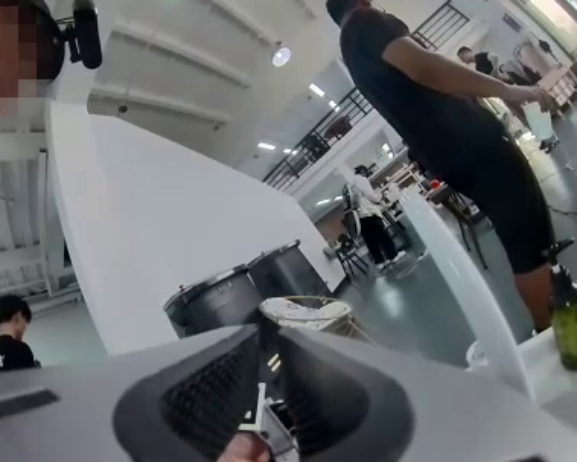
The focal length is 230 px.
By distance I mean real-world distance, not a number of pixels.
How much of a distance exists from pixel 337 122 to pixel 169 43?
4741 millimetres

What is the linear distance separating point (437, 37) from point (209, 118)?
6.612 metres

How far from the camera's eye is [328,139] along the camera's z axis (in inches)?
246.13

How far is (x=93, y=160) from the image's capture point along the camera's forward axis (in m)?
0.920

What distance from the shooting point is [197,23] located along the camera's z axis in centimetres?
378.7

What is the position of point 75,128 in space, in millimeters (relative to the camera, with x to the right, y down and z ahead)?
(-1174, -557, 902)

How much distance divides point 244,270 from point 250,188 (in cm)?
240.0

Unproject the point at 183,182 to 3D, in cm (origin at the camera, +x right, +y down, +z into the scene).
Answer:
(-127.3, -58.8, 258.4)

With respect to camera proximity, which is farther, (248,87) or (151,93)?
(248,87)

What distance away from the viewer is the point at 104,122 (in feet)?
7.418

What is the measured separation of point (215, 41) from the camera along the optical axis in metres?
4.454

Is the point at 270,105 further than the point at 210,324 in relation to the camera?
Yes

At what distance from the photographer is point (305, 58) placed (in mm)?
5775

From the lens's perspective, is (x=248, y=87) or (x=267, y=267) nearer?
(x=267, y=267)

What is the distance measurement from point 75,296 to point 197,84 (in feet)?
18.698

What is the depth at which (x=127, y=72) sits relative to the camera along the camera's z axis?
3.772 m

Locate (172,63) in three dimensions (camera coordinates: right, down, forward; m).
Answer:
(-2.712, -3.993, 4.299)

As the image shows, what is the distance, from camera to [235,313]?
4.207 feet

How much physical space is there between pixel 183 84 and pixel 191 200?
457.0cm

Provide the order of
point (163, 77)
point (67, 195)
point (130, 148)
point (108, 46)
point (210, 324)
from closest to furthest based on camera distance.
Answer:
point (67, 195) < point (210, 324) < point (130, 148) < point (108, 46) < point (163, 77)

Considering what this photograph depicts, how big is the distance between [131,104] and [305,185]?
16.519ft

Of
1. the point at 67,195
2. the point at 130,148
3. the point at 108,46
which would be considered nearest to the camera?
the point at 67,195

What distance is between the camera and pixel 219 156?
770.7 cm
